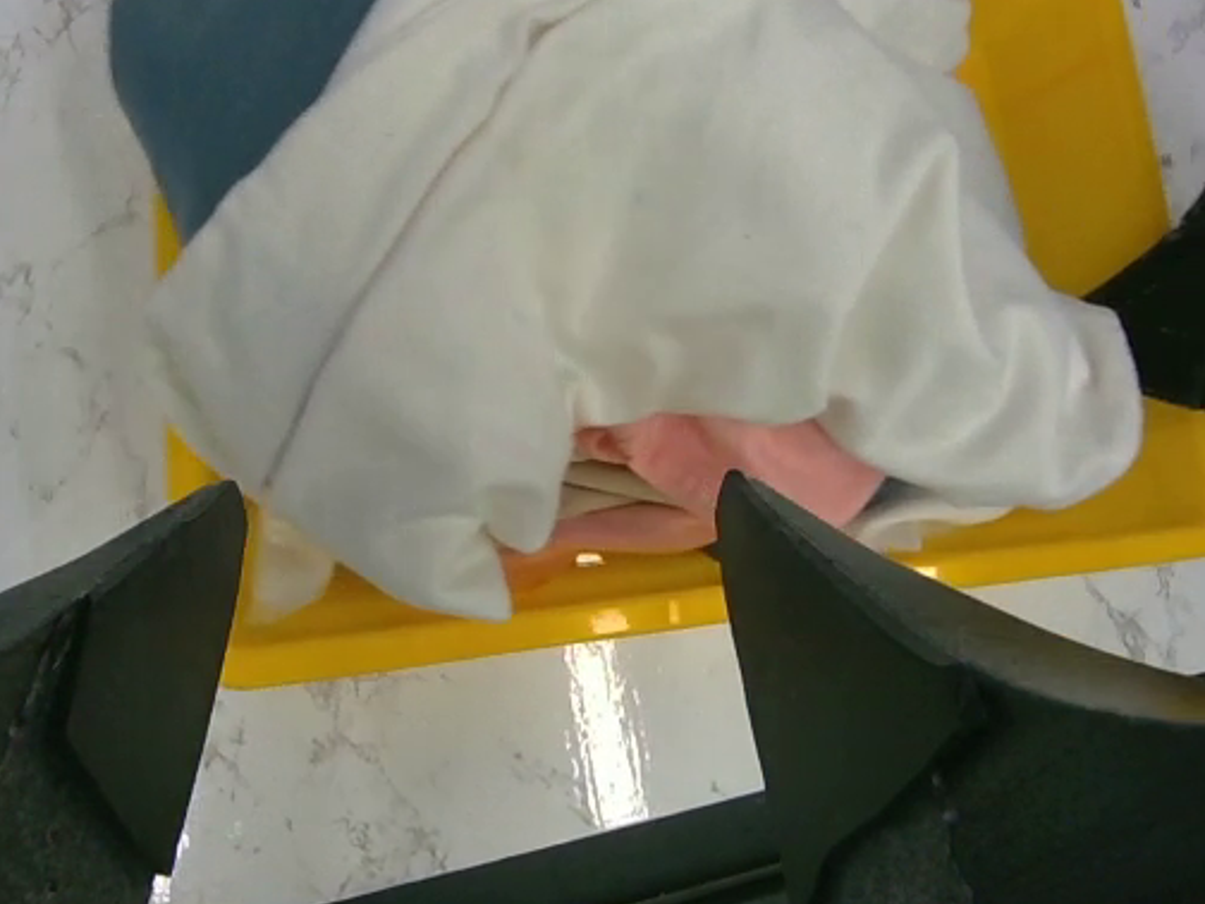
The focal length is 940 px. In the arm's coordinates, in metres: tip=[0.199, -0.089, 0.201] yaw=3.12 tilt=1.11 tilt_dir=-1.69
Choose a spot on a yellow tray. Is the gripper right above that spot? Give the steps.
Yellow tray: pixel (1050, 72)
Going straight down, the gripper lands at: (374, 557)
Offset right in the picture ≈ 0.264 m
Offset up in the picture ≈ 0.192 m
Picture right, in the arm's axes = (cos(yaw), sin(yaw)) = (cos(3.12), sin(3.12)) = (-1.000, 0.022)
Picture up, in the arm's axes = (-sin(yaw), cos(yaw)) = (-0.022, -1.000)
Move = offset right × picture right + offset up × picture up = 0.264 × (-1.000, 0.022) + 0.192 × (-0.022, -1.000) = (-0.268, -0.186) m
Goal = tip + move = (0.199, -0.089) + (-0.268, -0.186) = (-0.069, -0.275) m
Length of the move = √((-0.268)² + (-0.186)²) = 0.326 m
Lined up (within 0.02 m)? 0.326 ≥ 0.02, so no
